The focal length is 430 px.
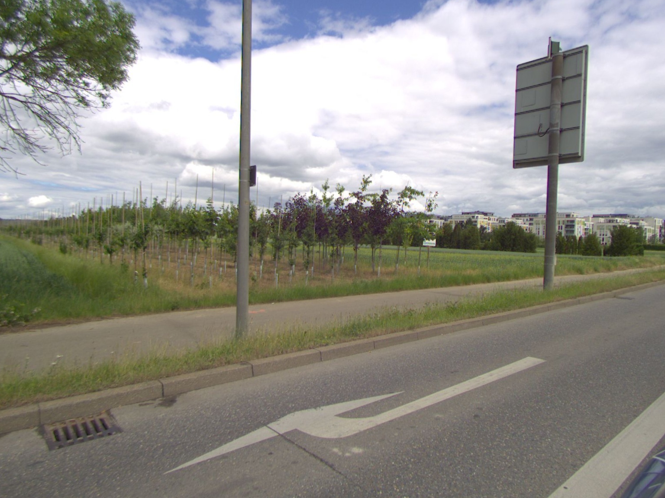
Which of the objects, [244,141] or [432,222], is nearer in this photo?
[244,141]

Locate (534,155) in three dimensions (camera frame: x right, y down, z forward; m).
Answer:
(6.73, -3.02, 14.53)

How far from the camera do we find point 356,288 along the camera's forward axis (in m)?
16.7

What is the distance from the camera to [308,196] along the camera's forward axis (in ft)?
110

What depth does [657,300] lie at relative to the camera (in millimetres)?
12086

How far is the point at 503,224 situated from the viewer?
7465 centimetres

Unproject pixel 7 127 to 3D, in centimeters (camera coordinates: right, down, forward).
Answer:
(-800, -287, 1032)

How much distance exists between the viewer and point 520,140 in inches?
588

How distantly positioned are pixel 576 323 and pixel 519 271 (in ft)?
63.7

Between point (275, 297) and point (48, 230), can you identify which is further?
point (48, 230)

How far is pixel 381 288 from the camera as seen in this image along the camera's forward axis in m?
17.6

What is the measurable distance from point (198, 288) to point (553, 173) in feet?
41.4

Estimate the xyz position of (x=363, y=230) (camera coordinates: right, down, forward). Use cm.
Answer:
(187, -109, 2605)

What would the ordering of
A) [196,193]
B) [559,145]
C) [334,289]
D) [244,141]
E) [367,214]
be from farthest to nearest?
[367,214] → [196,193] → [334,289] → [559,145] → [244,141]

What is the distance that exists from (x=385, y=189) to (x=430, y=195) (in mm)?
3008

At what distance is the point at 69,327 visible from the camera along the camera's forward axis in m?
8.73

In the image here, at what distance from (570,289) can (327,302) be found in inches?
278

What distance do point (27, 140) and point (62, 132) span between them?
1.47 meters

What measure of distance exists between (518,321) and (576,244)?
76.6 metres

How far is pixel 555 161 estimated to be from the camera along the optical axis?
13.8m

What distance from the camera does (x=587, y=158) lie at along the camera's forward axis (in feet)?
44.6

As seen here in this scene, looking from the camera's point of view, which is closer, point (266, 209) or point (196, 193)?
point (196, 193)

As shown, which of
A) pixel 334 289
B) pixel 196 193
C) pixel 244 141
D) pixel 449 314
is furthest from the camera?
pixel 196 193
